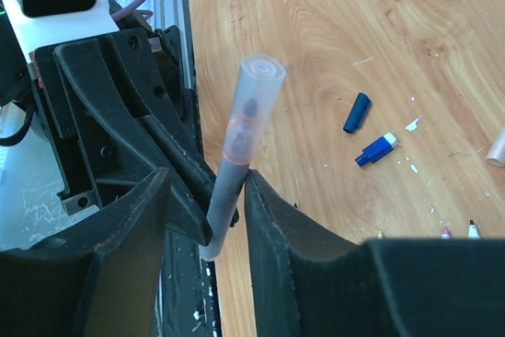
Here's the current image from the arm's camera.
Q1. How far does the camera sit from the marker at 473,229 (meters)? Reply in plain English.
A1. I'd say 0.264 m.

Q2. How far off is the translucent cap at 262,75 from the hand's fingertips (meters)? Reply in plain English.
A2. approx 0.060 m

Q3. Tell me the sideways distance I'd have to cover to line up with the marker at 473,229. I need it in meters. Reply in plain English.
A3. Best guess: 0.194 m to the right.

